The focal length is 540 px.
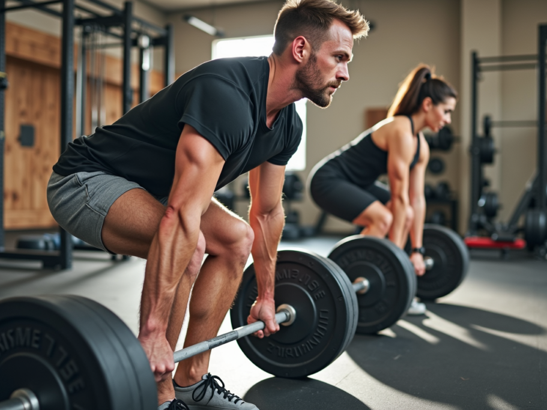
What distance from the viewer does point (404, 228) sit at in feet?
8.30

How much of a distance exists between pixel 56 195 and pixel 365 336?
1371 millimetres

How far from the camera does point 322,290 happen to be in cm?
162

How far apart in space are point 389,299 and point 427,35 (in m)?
6.21

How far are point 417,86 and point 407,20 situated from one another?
5550 mm

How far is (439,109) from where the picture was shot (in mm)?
2471

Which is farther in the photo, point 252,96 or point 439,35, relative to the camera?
point 439,35

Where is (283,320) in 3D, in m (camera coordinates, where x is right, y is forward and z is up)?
(0.03, 1.59, -0.34)

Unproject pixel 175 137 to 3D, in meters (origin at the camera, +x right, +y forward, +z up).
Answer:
(-0.23, 1.24, 0.15)

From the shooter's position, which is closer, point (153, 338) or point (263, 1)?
point (153, 338)

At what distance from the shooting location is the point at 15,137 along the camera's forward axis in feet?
22.4

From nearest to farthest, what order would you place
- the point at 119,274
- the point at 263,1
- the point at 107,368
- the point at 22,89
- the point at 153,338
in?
the point at 107,368
the point at 153,338
the point at 119,274
the point at 22,89
the point at 263,1

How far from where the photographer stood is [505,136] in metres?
7.05

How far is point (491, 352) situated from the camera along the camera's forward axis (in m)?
1.97

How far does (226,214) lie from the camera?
4.50 ft

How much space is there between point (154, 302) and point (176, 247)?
115 millimetres

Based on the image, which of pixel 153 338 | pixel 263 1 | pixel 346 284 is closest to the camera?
pixel 153 338

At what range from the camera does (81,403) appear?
34.2 inches

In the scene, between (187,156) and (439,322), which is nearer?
(187,156)

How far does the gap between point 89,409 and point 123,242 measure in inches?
17.8

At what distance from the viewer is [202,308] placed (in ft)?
4.44

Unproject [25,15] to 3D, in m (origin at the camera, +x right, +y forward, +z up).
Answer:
(-3.03, 6.64, 2.31)

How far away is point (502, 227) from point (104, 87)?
18.4ft
